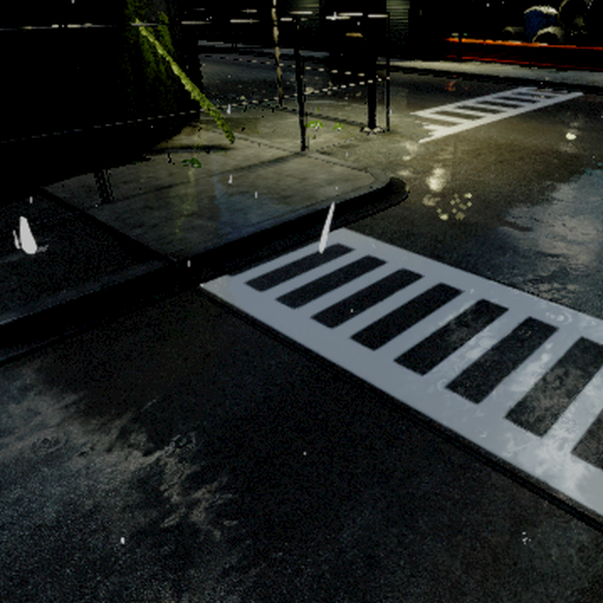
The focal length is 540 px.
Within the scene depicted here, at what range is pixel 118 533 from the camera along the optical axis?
4.51 meters

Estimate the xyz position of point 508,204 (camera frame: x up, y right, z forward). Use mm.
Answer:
(1930, 4109, 10027)

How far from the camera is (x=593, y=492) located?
4.22 metres

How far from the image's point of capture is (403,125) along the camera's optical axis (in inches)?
633

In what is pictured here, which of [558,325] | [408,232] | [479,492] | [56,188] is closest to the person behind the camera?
[479,492]

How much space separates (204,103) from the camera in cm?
1326

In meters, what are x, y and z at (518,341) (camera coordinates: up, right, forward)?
(-0.48, 2.60, 6.10)

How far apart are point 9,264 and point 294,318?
4576 millimetres

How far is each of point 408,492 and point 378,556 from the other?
2.03 ft

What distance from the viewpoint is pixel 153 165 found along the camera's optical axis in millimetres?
12598

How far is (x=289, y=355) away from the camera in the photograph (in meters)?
6.31

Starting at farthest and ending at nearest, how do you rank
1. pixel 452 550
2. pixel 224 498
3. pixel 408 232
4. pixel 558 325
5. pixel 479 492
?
pixel 408 232 > pixel 558 325 > pixel 224 498 > pixel 479 492 > pixel 452 550

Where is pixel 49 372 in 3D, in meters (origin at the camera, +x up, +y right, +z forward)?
(-0.74, -2.66, 6.46)

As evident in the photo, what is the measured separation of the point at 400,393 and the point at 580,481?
1.88m

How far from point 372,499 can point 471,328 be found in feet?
9.20

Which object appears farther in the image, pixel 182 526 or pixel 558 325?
pixel 558 325

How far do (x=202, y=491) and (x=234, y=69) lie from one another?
2925 cm

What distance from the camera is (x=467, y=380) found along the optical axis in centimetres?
560

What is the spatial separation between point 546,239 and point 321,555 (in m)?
6.60

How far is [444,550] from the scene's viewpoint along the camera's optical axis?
3.99 metres

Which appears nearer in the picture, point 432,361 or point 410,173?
point 432,361

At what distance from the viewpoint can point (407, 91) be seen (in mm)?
22249

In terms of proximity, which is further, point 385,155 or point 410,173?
point 385,155
